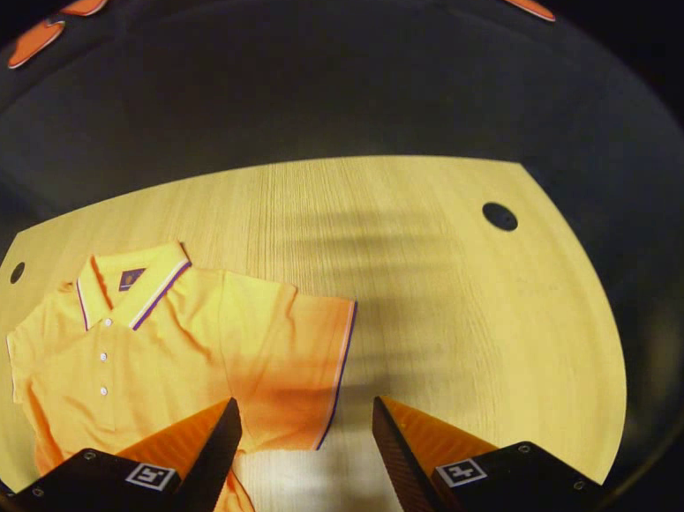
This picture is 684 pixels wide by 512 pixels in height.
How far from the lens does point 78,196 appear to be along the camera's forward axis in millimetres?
340

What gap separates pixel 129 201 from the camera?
1.167 feet

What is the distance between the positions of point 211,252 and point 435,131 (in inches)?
13.51

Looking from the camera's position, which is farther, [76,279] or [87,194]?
[87,194]

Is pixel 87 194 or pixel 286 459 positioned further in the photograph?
pixel 87 194

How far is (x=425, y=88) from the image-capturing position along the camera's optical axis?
0.917 feet

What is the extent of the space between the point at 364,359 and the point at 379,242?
135 millimetres

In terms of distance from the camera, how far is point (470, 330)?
9.07 inches

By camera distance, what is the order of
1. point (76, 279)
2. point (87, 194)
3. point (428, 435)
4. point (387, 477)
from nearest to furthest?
point (428, 435), point (387, 477), point (76, 279), point (87, 194)

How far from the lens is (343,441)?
173mm

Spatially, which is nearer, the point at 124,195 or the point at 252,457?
the point at 252,457

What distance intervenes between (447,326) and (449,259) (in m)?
0.08

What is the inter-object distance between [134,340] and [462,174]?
472 millimetres

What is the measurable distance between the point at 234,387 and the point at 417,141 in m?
0.40

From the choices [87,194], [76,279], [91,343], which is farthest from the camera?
[87,194]

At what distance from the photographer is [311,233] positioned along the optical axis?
301mm

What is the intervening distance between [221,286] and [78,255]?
0.28 metres

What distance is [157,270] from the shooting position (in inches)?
10.19

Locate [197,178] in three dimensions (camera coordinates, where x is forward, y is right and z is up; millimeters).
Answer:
(377, -214, 140)

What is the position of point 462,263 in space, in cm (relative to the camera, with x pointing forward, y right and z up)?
(27.6, 12.5, -0.7)

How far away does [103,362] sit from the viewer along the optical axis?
7.56 inches

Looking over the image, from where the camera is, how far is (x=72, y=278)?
261 millimetres

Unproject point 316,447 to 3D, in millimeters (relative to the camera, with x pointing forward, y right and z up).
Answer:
(170, -14, -164)
